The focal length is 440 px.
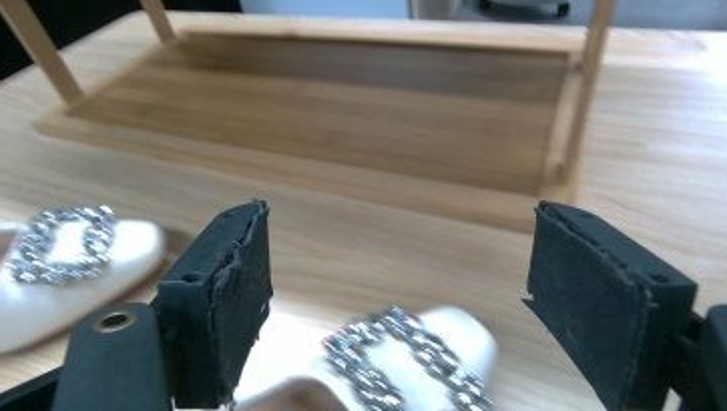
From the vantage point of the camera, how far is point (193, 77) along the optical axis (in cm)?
43.4

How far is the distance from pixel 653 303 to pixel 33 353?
0.915 ft

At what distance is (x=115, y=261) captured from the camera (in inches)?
8.94

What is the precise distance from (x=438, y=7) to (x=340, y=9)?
388 millimetres

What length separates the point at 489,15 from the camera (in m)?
1.820

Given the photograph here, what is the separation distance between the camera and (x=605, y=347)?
0.076 metres

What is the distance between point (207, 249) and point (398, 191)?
197 mm

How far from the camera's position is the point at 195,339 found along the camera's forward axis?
0.068 metres

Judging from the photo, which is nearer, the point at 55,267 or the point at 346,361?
the point at 346,361

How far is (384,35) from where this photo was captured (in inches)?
17.29

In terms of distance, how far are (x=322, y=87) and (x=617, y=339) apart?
345 mm

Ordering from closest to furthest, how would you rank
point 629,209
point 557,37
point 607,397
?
1. point 607,397
2. point 629,209
3. point 557,37

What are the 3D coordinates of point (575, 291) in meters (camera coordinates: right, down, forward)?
(0.041, 0.017, 0.084)

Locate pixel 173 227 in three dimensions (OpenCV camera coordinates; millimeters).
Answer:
(-124, 14, 285)

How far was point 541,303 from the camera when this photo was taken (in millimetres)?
97

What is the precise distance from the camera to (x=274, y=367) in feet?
0.669

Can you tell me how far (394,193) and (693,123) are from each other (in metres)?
0.209

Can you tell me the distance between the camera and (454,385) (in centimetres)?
15.0

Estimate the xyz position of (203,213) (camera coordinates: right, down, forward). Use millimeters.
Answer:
(-107, 5, 291)

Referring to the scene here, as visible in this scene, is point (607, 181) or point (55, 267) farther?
point (607, 181)

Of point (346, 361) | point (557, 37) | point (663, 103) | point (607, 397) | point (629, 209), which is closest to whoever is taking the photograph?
point (607, 397)

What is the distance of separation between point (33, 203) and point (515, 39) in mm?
424

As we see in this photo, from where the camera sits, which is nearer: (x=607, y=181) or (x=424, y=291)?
(x=424, y=291)
